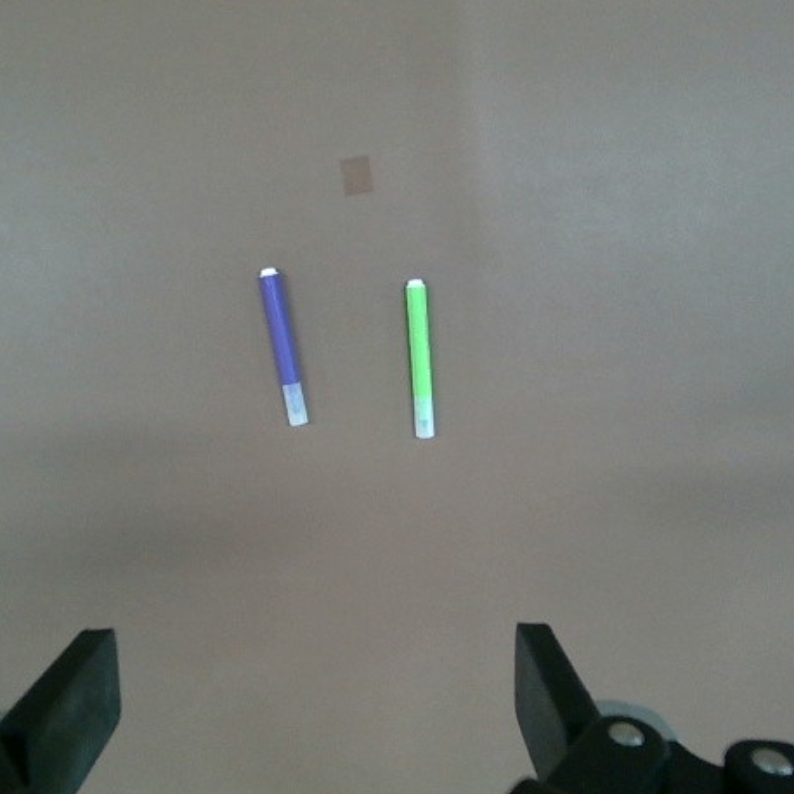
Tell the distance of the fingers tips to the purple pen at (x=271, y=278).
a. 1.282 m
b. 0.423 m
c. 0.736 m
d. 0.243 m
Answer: b
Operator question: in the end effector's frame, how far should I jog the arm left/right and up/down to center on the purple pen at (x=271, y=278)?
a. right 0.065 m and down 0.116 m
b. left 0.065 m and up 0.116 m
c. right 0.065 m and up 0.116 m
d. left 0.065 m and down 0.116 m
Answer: b
